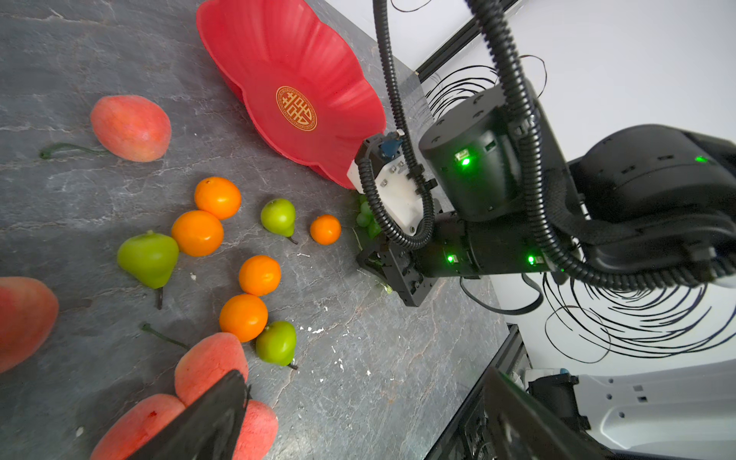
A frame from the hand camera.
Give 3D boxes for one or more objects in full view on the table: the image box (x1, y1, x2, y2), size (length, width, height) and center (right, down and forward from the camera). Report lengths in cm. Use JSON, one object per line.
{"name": "green pear", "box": [117, 230, 179, 289], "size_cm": [2.9, 2.6, 2.8], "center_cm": [-14.5, 1.9, 16.8]}
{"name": "red peach", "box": [90, 95, 171, 162], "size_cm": [3.7, 3.3, 4.0], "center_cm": [-16.4, -6.0, 17.9]}
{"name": "orange fruit", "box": [171, 210, 224, 256], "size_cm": [3.1, 2.8, 2.7], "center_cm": [-13.0, 0.5, 19.3]}
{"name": "green pear", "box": [256, 321, 297, 368], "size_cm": [3.0, 2.5, 2.9], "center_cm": [-7.7, 8.7, 20.6]}
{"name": "orange fruit", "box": [239, 255, 281, 296], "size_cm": [2.9, 2.8, 2.9], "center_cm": [-9.3, 3.8, 21.5]}
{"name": "green pear", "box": [261, 198, 296, 240], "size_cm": [3.2, 2.5, 2.9], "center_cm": [-8.8, -0.8, 24.6]}

